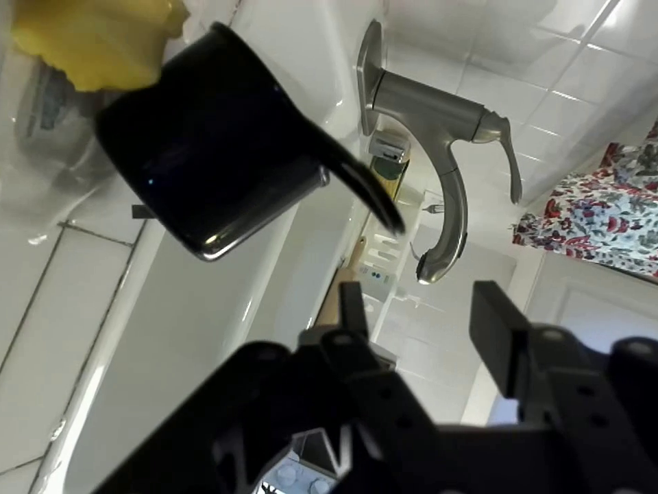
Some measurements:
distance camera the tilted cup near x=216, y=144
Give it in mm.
Roughly 164 mm
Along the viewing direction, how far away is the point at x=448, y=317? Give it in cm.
Roughly 157.0 cm
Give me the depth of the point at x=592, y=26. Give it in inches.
Roughly 20.2 in
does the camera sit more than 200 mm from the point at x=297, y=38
Yes
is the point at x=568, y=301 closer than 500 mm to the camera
No
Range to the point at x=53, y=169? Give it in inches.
Roughly 7.5 in
